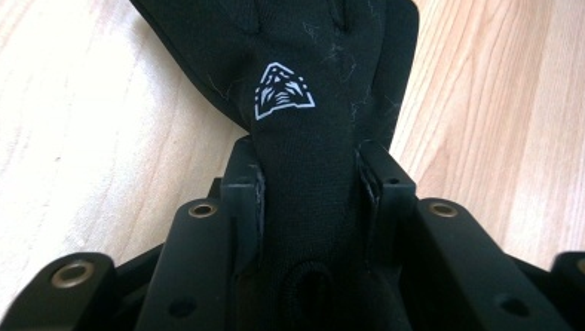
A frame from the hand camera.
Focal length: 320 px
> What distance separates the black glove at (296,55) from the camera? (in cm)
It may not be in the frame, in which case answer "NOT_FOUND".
9 cm
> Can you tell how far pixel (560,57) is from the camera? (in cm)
17 cm
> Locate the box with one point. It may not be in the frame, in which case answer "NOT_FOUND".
NOT_FOUND
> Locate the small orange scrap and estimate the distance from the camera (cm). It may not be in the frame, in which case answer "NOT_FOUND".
NOT_FOUND
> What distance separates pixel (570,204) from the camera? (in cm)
15 cm
